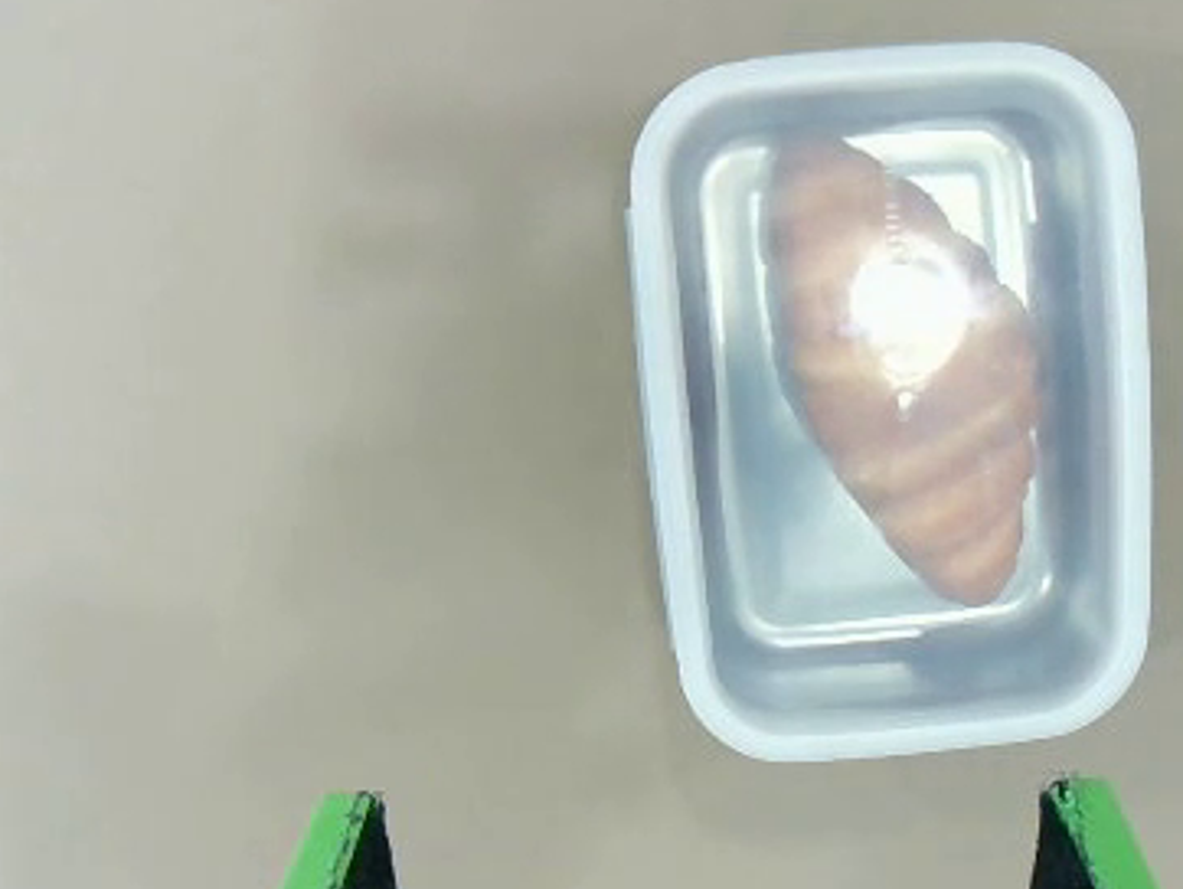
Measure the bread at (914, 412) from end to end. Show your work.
Actual span ≈ 12.5 cm
Edge pixels: (884, 170), (937, 589)
Apparent span = √((937 - 884)² + (589 - 170)²) = 422 px
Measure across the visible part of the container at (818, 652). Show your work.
Actual span ≈ 13.8 cm
Edge pixels: (645, 418), (1144, 383)
Apparent span = √((1144 - 645)² + (418 - 383)²) = 500 px
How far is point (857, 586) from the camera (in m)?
0.380
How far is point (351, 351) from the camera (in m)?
0.371
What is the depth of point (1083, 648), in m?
0.348
